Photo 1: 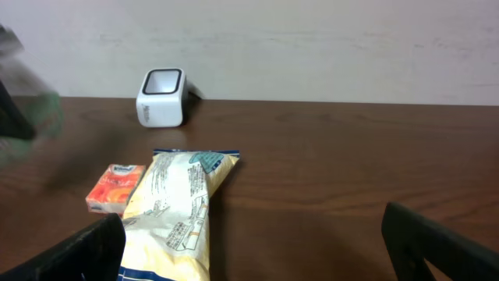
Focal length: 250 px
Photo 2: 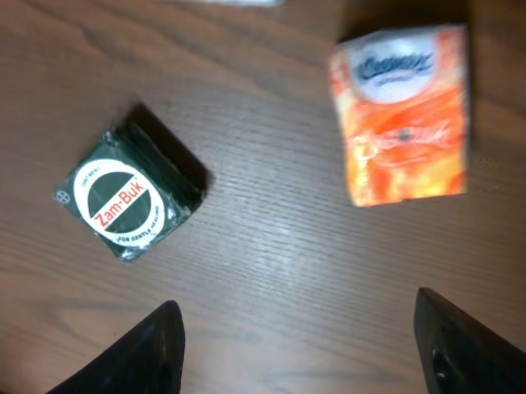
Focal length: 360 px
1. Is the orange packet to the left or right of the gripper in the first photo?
left
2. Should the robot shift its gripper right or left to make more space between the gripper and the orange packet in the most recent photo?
left
